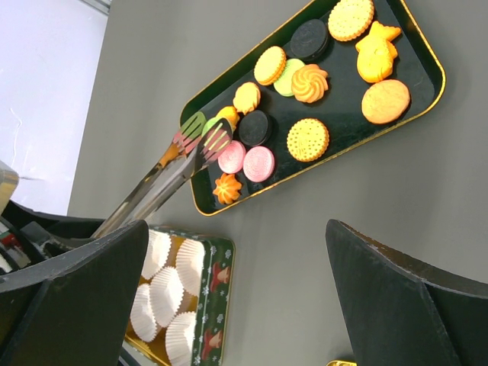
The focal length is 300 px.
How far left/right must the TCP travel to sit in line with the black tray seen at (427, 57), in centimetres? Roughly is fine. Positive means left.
-17
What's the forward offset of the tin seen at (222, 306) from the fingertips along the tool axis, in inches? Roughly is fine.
2
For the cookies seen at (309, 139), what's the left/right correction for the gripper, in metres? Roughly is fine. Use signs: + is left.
-0.07
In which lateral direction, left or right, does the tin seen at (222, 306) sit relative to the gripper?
left
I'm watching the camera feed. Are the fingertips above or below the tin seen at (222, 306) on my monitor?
above
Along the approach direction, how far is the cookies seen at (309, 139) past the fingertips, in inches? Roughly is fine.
7
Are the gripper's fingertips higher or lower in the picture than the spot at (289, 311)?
higher
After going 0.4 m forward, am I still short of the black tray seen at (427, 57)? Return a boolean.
false
